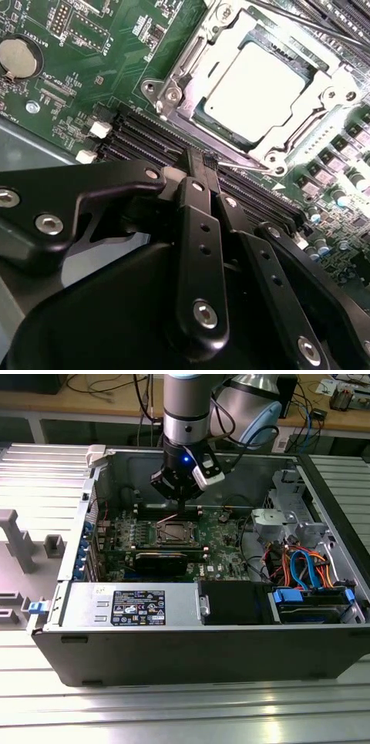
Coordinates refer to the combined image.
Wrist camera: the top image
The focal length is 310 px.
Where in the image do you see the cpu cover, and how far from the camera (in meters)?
(298, 131), 0.175 meters

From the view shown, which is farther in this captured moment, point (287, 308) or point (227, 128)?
point (227, 128)

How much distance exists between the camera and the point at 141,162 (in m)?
0.11

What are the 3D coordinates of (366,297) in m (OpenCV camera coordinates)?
(0.132, 0.082, 0.225)

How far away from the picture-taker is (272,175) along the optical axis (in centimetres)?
19.4

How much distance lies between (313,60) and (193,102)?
0.211 ft

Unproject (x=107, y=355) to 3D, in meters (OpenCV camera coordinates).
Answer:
(-0.014, 0.032, 0.056)

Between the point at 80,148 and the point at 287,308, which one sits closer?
the point at 287,308

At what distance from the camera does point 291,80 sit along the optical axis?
15.7 centimetres

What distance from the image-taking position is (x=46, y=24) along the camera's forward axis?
150mm

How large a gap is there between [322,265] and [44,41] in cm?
24.2

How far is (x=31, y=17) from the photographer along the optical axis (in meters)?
0.15

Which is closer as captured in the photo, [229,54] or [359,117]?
[229,54]

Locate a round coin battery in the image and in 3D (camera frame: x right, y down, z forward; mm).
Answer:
[17, 58], at (-86, -66, 153)

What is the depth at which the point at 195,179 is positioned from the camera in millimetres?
122

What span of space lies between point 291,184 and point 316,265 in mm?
96

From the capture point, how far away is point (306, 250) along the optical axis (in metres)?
0.23

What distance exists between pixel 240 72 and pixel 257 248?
96mm

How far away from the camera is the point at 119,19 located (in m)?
0.15

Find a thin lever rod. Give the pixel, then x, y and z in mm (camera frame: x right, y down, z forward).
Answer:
[239, 167], at (34, -11, 192)
